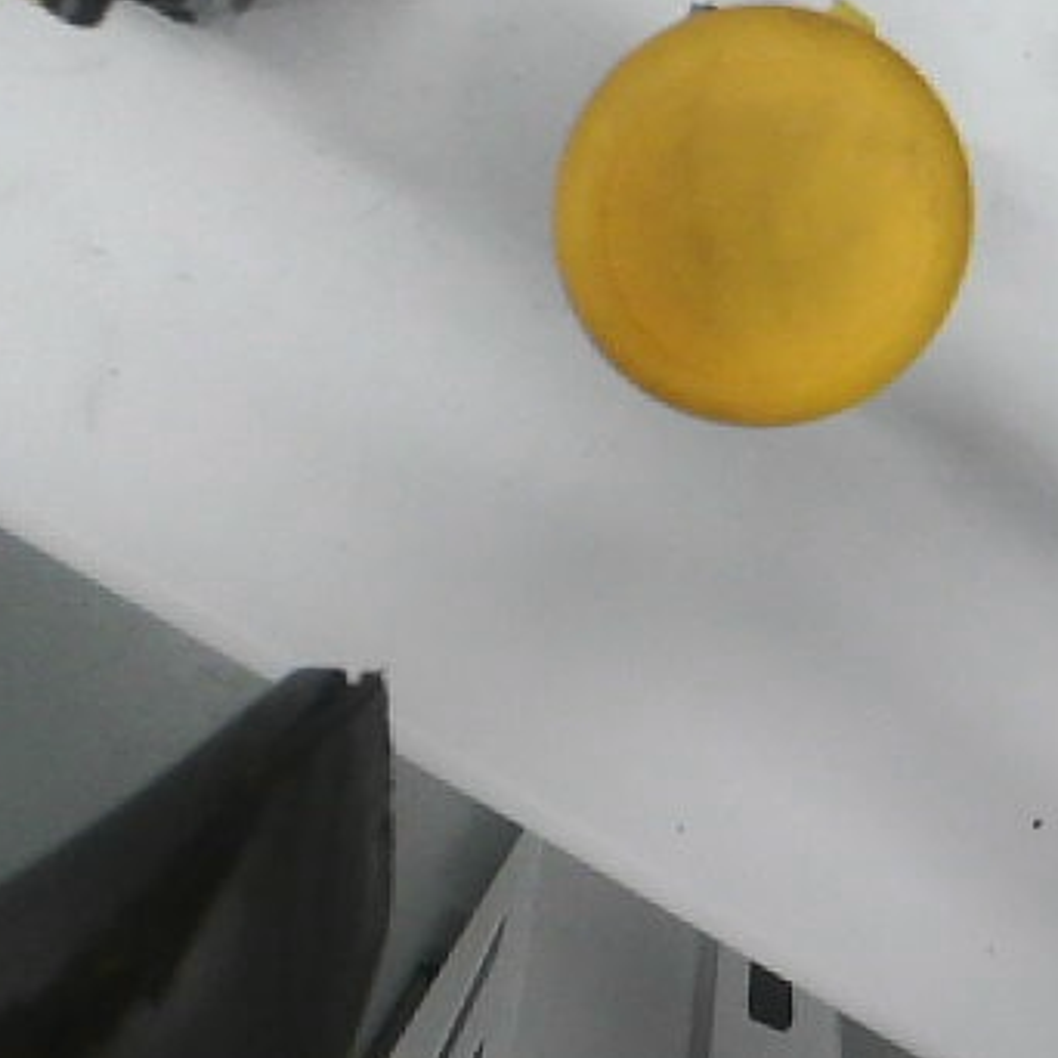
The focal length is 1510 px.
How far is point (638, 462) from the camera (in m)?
0.217
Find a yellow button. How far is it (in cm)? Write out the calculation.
Location: (765, 171)
Edge pixels: (764, 7), (764, 422)
Apparent size = 422 - 7 = 415 px
Real size ~ 3.7 cm
Distance = focal length * real size / apparent size = 1510 * 3.7 / 415 = 13.5 cm
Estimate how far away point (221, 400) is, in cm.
21.4
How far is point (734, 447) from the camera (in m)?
0.217
